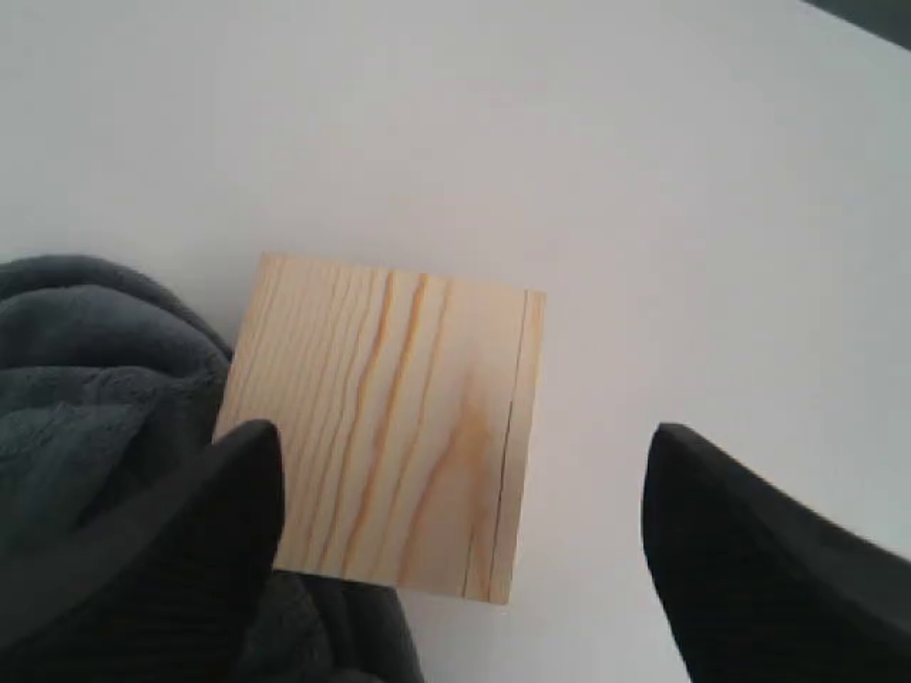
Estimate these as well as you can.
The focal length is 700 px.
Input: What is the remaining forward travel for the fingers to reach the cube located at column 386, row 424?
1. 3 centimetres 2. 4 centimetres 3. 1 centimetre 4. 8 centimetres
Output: 2. 4 centimetres
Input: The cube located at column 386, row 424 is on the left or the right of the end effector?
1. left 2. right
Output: 1. left
